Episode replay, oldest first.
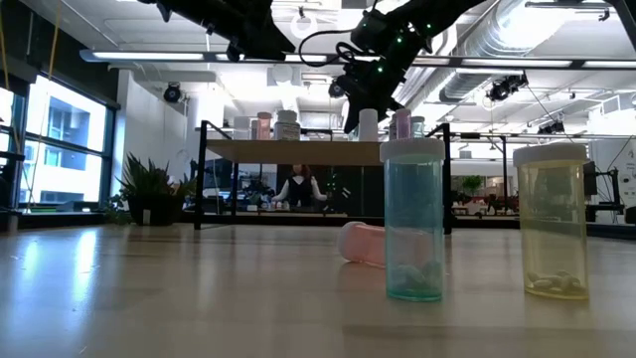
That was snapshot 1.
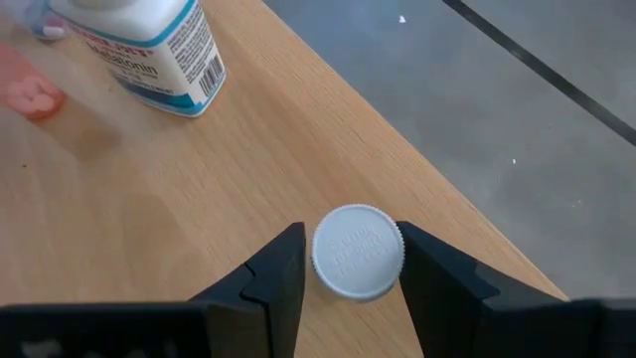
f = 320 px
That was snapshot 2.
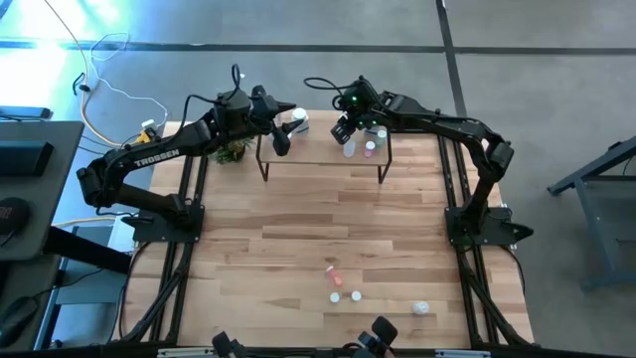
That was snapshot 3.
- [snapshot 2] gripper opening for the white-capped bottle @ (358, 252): 24mm
